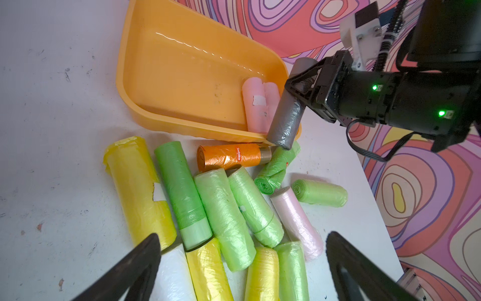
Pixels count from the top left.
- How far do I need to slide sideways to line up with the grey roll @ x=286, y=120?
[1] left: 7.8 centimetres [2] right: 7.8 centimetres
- 2
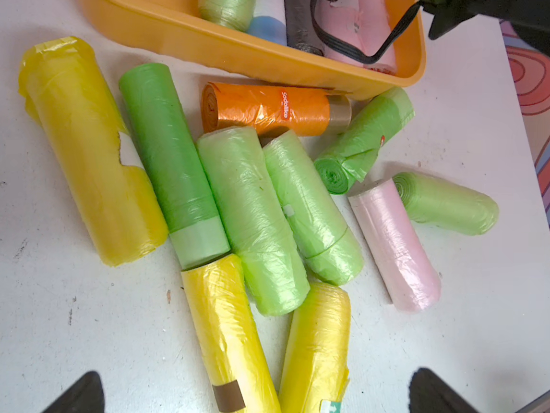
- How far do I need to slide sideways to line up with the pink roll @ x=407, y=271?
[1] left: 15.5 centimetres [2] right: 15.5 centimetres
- 2
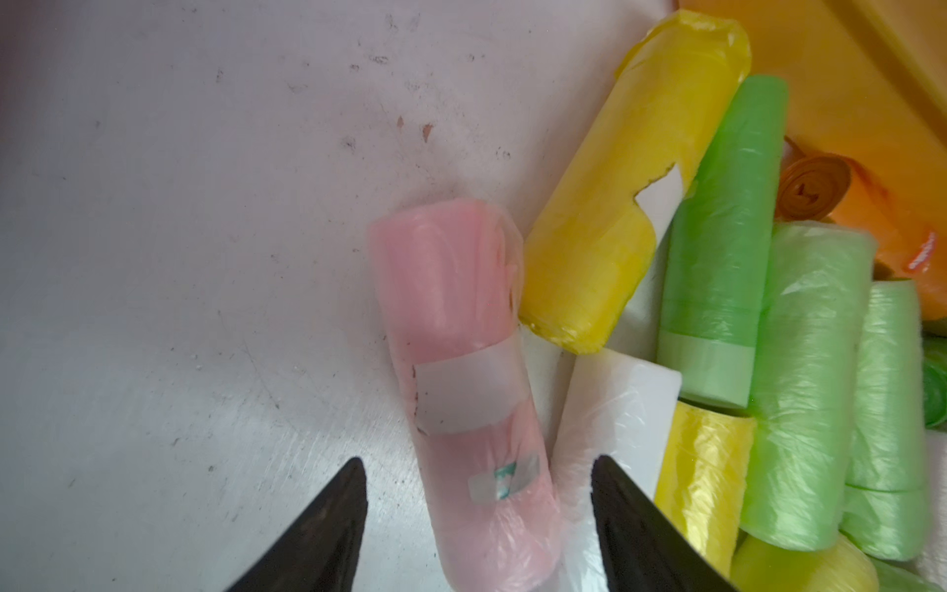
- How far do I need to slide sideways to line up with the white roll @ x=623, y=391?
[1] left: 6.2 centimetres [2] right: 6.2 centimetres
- 2
